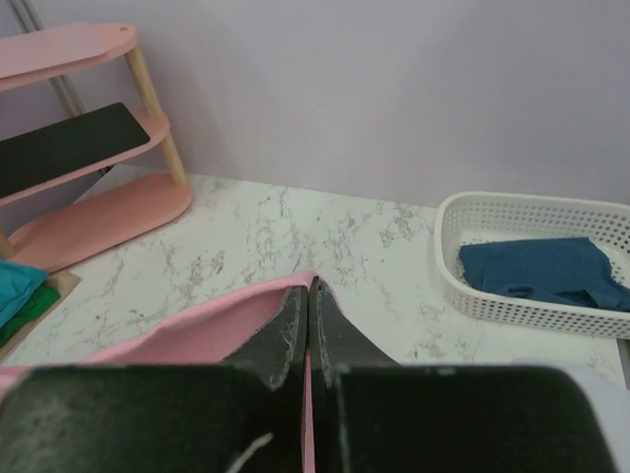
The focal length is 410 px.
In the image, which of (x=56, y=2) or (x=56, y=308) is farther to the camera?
(x=56, y=2)

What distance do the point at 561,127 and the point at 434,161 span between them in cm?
21.1

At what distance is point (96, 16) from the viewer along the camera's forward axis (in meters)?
0.783

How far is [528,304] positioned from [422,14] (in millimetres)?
446

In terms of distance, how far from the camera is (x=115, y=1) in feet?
2.459

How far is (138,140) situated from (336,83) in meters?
0.371

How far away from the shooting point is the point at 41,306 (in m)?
0.711

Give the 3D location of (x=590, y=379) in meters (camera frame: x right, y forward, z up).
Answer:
(0.371, 0.552, -0.193)

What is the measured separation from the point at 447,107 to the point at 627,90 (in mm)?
249

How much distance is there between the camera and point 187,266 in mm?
780

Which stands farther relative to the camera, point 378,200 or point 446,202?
point 378,200

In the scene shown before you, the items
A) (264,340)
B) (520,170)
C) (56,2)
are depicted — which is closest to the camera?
(264,340)

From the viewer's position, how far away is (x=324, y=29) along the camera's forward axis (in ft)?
2.190

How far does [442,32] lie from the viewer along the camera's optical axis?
0.614 m

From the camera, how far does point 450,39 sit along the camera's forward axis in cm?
61.8

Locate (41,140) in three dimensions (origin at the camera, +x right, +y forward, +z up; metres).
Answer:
(-0.521, 0.777, 0.182)

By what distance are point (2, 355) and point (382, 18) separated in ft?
2.658

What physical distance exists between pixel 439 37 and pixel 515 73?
12.8 centimetres

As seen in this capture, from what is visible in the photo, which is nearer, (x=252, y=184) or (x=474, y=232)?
(x=474, y=232)

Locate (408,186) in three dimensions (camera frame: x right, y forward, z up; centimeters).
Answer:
(18.9, 82.8, 10.1)

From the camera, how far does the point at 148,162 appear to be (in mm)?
1002

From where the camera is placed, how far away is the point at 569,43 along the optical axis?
571 millimetres

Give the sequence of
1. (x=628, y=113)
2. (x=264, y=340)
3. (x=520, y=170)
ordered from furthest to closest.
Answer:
(x=520, y=170), (x=628, y=113), (x=264, y=340)
